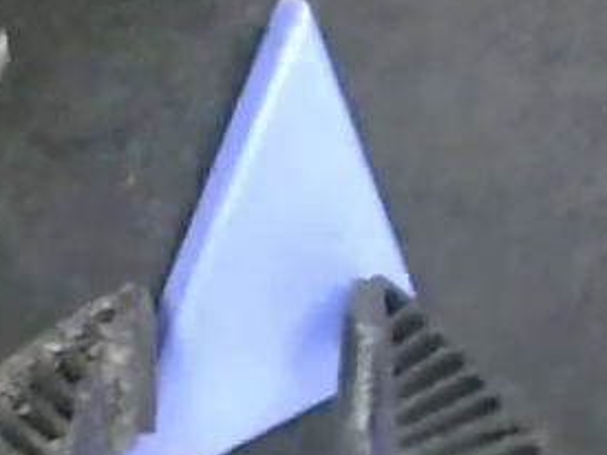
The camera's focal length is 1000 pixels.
Tell me the distance between the camera and the point at (84, 54).
Answer: 11.7 centimetres.
how far away is the darker blue triangle at (279, 204) from the camera in this shot
Answer: 12.1 centimetres.
What's the straight distance from the point at (283, 259) over to the darker blue triangle at (279, 204)?
Answer: 0.7 centimetres.
distance from camera to the point at (69, 385)?
Answer: 10.9 centimetres.
